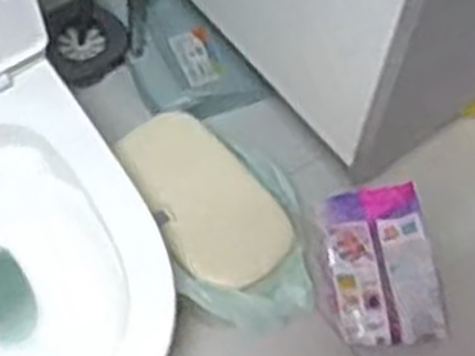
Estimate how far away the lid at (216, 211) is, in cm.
130.6
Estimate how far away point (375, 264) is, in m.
1.372
